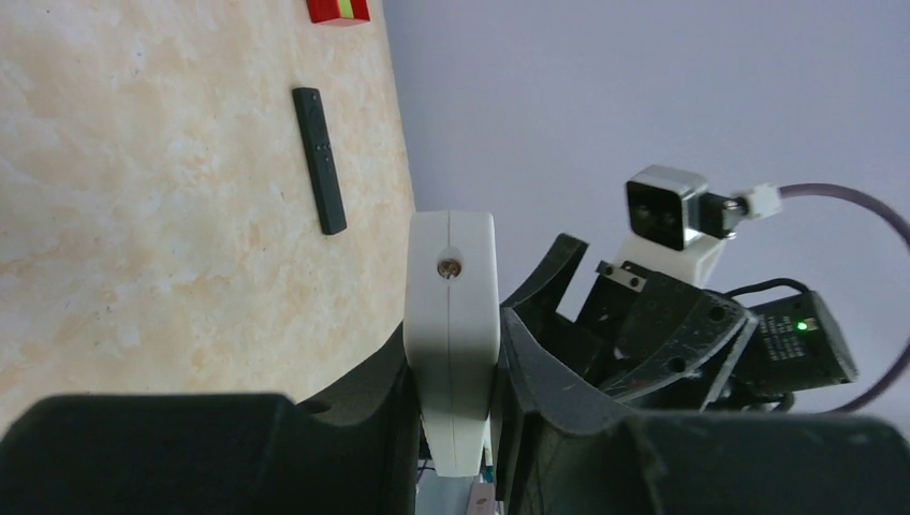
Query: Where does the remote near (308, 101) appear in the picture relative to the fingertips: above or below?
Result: Above
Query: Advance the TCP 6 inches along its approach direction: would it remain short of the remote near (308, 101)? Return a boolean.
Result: True
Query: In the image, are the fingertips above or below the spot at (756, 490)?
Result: Above
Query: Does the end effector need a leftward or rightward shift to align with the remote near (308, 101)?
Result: Left
